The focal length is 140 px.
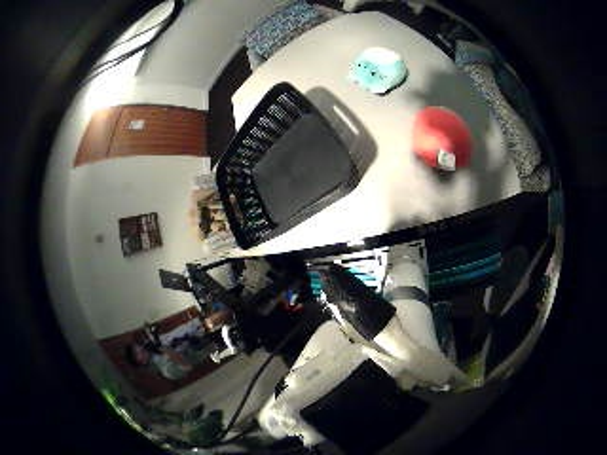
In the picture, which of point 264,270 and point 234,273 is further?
point 234,273

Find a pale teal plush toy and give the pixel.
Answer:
(378,69)

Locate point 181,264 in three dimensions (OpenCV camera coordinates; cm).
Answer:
(-187.5, 64.3, 179.0)

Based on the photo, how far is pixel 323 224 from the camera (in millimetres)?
381

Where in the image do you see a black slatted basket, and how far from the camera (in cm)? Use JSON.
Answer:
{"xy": [283, 167], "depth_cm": 42.3}

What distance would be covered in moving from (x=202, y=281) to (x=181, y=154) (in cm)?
250.1

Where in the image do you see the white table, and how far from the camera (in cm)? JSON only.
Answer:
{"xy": [399, 194], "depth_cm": 26.4}

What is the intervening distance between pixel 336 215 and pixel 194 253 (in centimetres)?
251.9

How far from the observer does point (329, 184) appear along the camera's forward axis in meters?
0.350

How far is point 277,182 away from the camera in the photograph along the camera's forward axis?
44.5cm

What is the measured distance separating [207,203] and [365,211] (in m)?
1.005

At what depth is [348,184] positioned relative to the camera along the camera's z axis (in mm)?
226

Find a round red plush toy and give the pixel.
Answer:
(442, 139)

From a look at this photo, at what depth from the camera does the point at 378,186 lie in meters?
0.287

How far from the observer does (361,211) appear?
0.319m

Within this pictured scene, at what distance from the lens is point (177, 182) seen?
194.3cm

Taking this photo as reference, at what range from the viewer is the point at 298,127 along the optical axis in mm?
369

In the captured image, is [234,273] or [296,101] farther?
[234,273]

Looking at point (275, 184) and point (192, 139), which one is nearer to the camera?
point (275, 184)

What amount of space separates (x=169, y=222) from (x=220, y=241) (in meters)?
1.684

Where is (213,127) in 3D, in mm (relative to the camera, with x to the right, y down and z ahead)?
(-1779, -1974, 2290)
